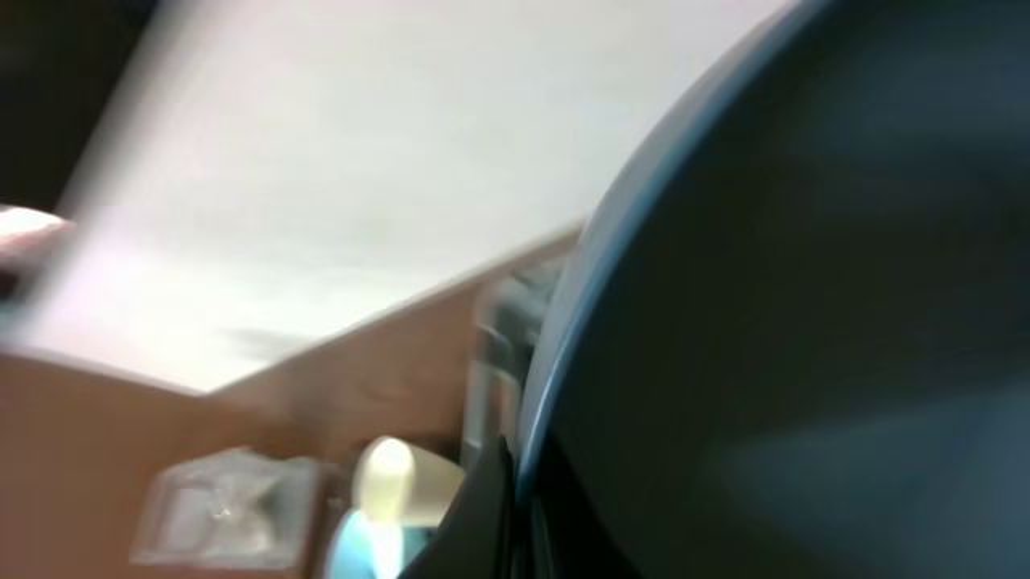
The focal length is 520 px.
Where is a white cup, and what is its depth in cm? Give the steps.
Position in the image: (406, 480)
Endpoints: (391, 522), (419, 447)
Size in the image = sqrt((419 - 391)^2 + (522 - 447)^2) = 80 px
Physical size ≈ 6.6 cm
Distance = focal length * physical size / size in the image = 520 * 6.6 / 80 = 42.9 cm
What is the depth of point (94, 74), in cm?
42.4
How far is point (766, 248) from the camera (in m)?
0.106
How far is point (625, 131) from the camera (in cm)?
42.6
